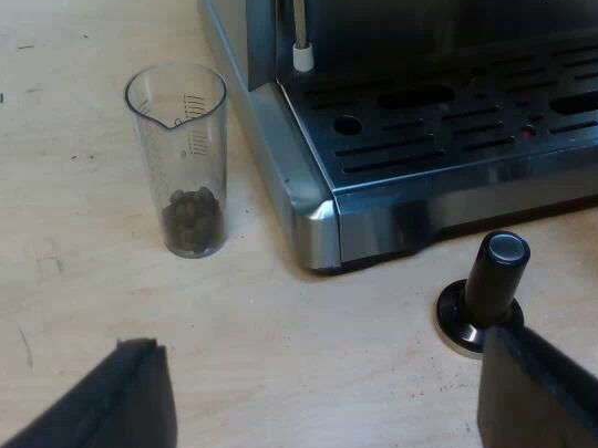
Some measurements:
closer one (the black knob at (485, 293), the surface at (362, 129)): The black knob at (485, 293)
distance camera to the surface at (374, 92): 45.2cm
true distance the steam wand at (300, 17) to the surface at (134, 263): 18.0cm
farthest of the surface at (134, 263) and the surface at (62, 79): The surface at (62, 79)
nearer item, the steam wand at (300, 17) vs the surface at (148, 0): The steam wand at (300, 17)
